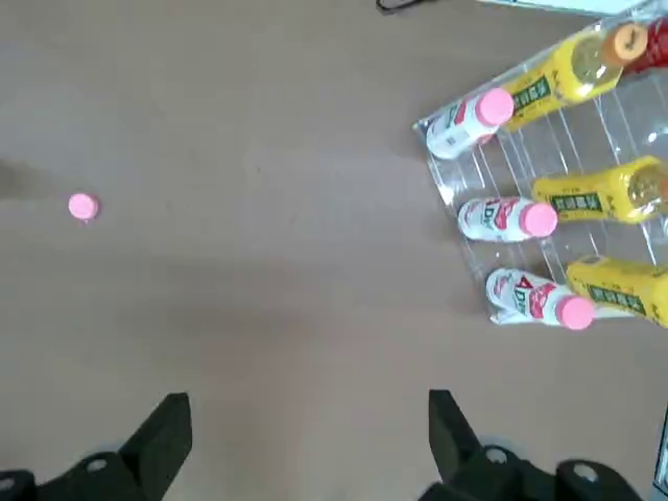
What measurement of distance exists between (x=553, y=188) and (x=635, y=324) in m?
0.355

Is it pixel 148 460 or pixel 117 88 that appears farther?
pixel 117 88

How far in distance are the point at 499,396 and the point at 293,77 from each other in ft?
2.050

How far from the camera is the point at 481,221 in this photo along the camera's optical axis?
1.841 feet

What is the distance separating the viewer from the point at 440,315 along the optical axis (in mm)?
670

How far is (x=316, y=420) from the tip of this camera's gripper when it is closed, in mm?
570

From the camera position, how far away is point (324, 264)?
25.80 inches

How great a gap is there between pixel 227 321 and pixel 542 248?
1.716 ft

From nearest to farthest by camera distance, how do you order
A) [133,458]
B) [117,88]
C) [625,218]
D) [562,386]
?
[133,458]
[625,218]
[117,88]
[562,386]

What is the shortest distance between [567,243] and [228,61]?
23.60 inches

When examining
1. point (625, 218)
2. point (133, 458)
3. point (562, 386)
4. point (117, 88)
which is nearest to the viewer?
point (133, 458)

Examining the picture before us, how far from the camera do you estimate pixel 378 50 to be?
62.8 centimetres

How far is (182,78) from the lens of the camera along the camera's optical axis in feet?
2.036

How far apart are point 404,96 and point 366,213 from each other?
19.3cm

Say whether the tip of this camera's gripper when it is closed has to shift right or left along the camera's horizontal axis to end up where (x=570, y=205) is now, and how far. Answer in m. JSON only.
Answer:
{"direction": "right", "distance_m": 0.293}

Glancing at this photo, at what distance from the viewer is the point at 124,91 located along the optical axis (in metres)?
0.619

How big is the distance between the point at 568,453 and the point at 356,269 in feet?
1.624

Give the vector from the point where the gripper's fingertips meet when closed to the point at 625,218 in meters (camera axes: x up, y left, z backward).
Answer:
(0.089, -0.302, -0.250)

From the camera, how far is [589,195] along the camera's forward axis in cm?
44.4

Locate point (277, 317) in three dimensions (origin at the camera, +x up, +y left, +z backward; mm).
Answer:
(-107, 95, -660)

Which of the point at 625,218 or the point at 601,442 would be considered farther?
the point at 601,442

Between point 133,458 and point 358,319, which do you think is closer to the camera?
point 133,458

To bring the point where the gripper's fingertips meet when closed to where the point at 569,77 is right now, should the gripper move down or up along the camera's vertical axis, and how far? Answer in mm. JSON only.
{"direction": "up", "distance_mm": 226}

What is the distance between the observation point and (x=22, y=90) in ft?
2.011

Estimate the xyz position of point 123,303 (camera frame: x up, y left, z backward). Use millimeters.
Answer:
(-82, 341, -648)

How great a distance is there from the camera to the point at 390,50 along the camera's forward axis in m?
0.629

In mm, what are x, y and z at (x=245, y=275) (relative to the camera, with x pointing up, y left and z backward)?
(-37, 144, -652)
